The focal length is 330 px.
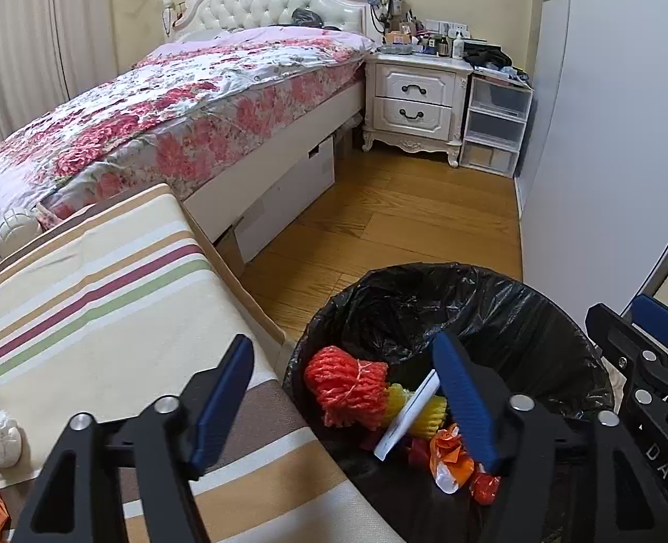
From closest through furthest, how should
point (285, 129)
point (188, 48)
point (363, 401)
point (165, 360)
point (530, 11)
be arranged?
point (165, 360) → point (363, 401) → point (285, 129) → point (530, 11) → point (188, 48)

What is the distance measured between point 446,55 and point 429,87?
0.960 feet

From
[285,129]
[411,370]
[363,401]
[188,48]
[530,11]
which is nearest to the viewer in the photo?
[363,401]

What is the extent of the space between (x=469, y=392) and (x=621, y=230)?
21.88 inches

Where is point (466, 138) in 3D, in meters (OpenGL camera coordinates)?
(0.685, 0.686, -1.484)

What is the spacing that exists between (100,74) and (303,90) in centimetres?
248.2

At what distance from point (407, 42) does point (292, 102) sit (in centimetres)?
98.3

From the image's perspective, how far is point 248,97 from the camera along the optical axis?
770 mm

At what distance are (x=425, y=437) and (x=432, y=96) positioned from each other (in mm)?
1552

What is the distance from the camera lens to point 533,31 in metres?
1.159

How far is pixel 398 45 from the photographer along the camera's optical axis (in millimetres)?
1401

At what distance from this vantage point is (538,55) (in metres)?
1.146

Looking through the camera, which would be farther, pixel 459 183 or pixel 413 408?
pixel 459 183

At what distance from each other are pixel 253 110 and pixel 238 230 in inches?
14.94

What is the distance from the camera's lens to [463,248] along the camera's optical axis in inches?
45.23

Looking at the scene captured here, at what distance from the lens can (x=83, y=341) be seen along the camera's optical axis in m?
0.164

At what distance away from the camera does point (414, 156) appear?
167.1cm

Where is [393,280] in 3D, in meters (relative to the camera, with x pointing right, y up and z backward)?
(0.055, -0.008, -0.294)

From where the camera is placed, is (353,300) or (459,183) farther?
(459,183)

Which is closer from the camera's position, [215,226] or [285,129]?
[215,226]

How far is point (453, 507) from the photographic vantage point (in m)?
0.197

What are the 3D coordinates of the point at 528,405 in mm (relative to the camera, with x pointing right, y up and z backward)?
(51, -36, -69)

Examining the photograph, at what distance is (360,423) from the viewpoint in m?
0.249
